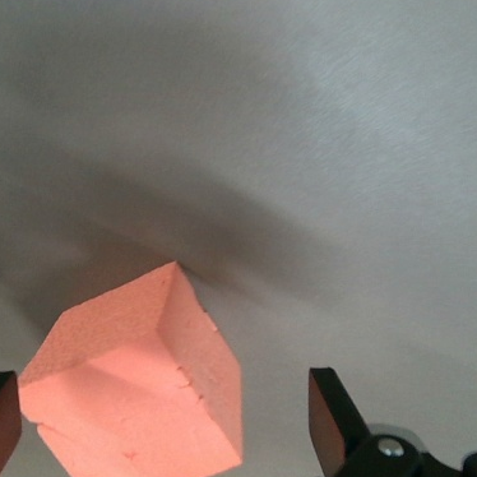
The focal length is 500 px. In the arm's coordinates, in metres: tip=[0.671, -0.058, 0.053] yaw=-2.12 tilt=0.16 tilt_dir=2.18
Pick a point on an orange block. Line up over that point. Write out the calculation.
Orange block: pixel (132, 383)
Going straight down, the gripper lands at: (165, 386)
Error right in the picture ≈ -0.010 m
Error up in the picture ≈ 0.005 m
Picture right, in the arm's axes = (cos(yaw), sin(yaw)) = (cos(-2.12), sin(-2.12)) = (-0.522, -0.853)
Picture up, in the arm's axes = (-sin(yaw), cos(yaw)) = (0.853, -0.522)
Move = error right × picture right + error up × picture up = -0.010 × (-0.522, -0.853) + 0.005 × (0.853, -0.522) = (0.009, 0.006) m
New position = tip + move = (0.671, -0.058) + (0.009, 0.006) = (0.680, -0.052) m
Length of the move = √(0.009² + 0.006²) = 0.011 m
Lined up already (within 0.02 m)? 0.011 < 0.02, so yes
